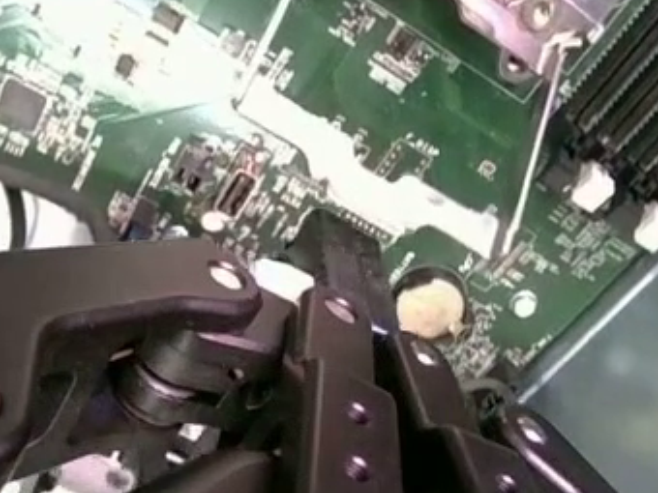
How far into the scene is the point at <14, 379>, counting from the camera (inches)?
~3.0 in
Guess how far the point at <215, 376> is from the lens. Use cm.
~11.1 cm
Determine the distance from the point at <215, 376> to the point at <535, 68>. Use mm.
~121 mm
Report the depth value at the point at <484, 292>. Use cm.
~22.5 cm
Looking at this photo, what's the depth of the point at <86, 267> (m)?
~0.101 m
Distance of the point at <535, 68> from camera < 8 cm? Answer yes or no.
no
